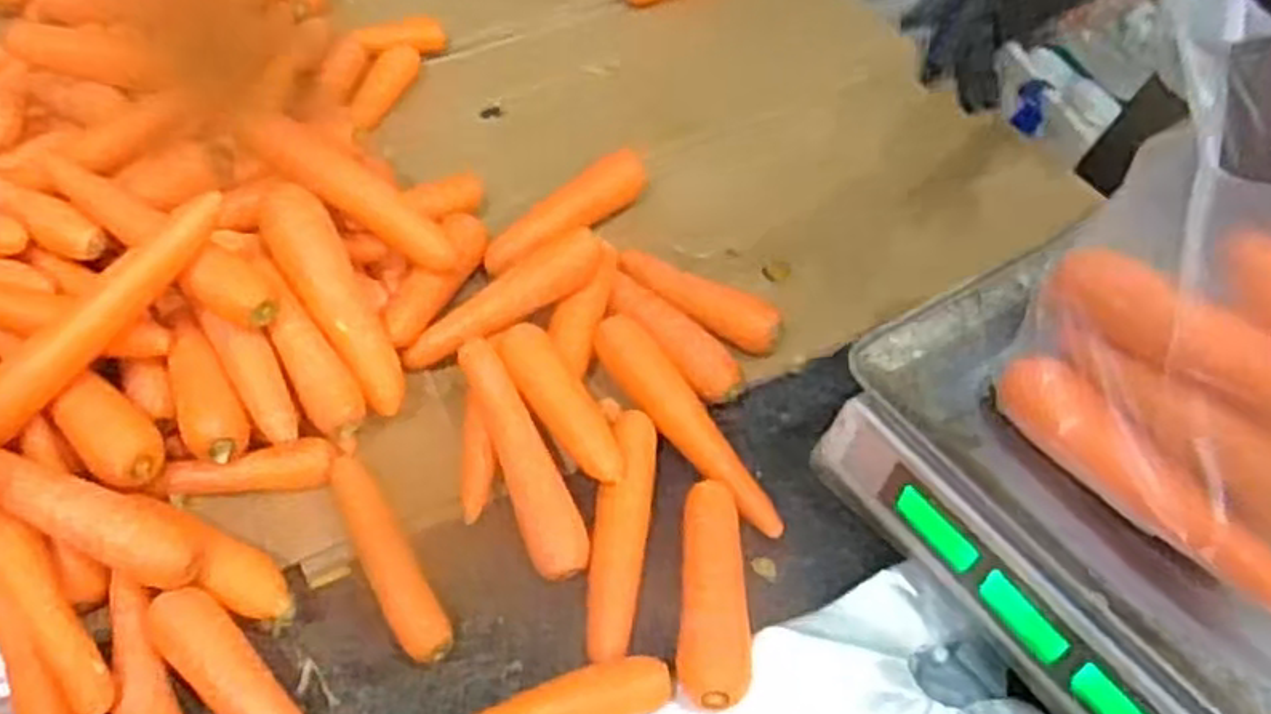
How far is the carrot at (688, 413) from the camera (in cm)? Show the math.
Edges: (603, 320), (773, 539)
Actual size ≈ 18.8 cm
Apparent size = √((773 − 603)² + (539 − 320)²) = 277 px
Focal length ≈ 1000 px
Distance = focal length × actual size ÷ apparent size = 1000 × 18.8 ÷ 277 = 67.9 cm
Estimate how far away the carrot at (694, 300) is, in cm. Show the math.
Edges: (622, 251), (775, 347)
Actual size ≈ 13.1 cm
Apparent size = √((775 − 622)² + (347 − 251)²) = 181 px
Distance = focal length × actual size ÷ apparent size = 1000 × 13.1 ÷ 181 = 72.4 cm
